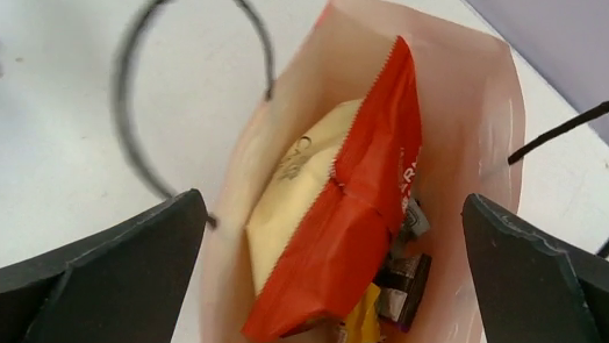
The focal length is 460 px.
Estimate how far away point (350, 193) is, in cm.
25.2
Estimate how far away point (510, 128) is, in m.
0.267
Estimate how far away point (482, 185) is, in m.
0.289
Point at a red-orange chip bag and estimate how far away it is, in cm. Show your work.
Location: (332, 256)
Endpoints: (264, 341), (411, 57)
Size in pixels = √((411 - 264)² + (341 - 57)²) = 320 px
True size ≈ 18.4 cm
Depth = focal length × true size / size in pixels = 460 × 18.4 / 320 = 26.4 cm
